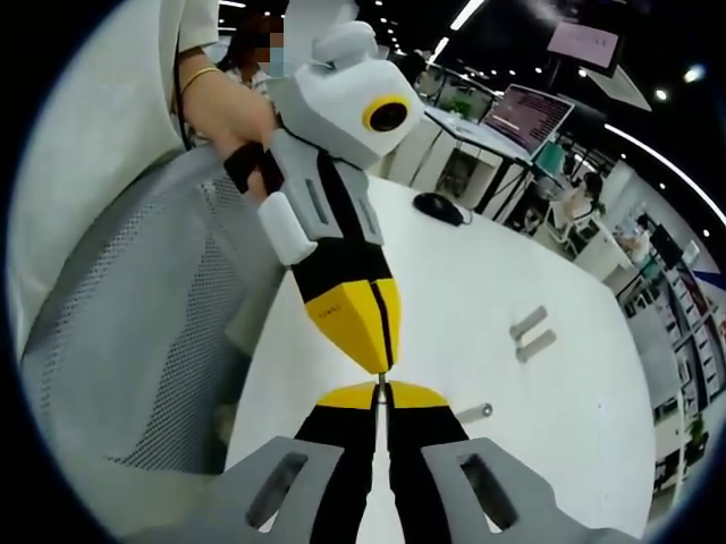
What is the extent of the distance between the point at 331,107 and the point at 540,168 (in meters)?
1.907

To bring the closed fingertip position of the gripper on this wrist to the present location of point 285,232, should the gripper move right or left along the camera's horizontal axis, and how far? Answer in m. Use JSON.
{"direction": "left", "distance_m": 0.041}

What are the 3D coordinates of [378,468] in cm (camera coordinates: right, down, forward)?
(0.3, 16.7, 16.1)

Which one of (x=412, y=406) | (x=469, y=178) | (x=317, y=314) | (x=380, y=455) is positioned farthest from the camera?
(x=469, y=178)

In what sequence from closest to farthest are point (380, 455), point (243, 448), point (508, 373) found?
point (243, 448) → point (380, 455) → point (508, 373)

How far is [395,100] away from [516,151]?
635 mm

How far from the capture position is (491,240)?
48.1 centimetres

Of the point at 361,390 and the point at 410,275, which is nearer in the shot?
the point at 361,390

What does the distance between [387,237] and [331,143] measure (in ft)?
0.842

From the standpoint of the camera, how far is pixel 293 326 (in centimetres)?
23.0

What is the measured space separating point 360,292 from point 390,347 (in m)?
0.034

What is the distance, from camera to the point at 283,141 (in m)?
0.097

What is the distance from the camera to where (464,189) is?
210.4cm

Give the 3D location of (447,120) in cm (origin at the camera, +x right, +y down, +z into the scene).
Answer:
(20.9, -45.2, 56.6)

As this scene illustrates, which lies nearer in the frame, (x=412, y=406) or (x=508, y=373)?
(x=412, y=406)

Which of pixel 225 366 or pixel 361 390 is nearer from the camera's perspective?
pixel 361 390

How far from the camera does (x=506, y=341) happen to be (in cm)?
30.2

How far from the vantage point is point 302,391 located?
191 mm

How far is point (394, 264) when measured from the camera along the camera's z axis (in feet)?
1.098

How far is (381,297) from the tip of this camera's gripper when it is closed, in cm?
5.2

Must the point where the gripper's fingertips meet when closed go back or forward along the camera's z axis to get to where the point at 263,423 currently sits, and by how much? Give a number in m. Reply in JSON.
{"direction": "forward", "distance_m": 0.035}

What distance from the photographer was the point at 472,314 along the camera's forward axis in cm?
31.7

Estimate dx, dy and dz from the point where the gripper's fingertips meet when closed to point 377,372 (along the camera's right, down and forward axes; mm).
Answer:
(-3, -17, -18)

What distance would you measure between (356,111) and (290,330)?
201 millimetres

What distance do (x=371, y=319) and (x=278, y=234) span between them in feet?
0.179

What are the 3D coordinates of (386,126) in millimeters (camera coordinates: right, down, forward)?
(6, -85, 117)

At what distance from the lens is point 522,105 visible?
513 mm
